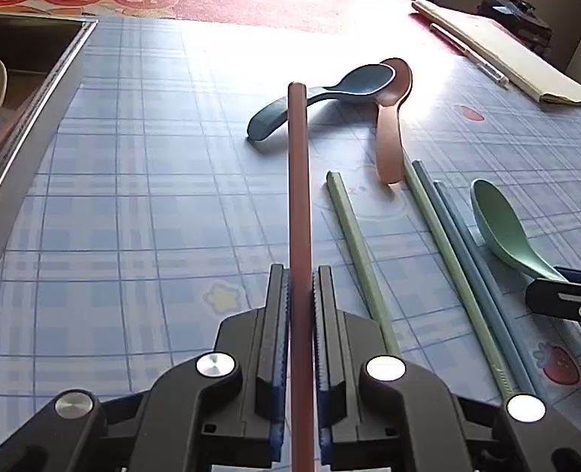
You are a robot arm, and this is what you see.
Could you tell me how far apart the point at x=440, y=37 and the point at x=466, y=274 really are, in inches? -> ~16.5 inches
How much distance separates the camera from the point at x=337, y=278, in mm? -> ~208 millimeters
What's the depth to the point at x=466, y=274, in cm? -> ~22.6 centimeters
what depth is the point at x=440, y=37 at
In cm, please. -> ~52.7 centimeters
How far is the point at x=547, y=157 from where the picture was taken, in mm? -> ~355 millimeters
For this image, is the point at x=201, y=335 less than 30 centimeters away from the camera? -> yes
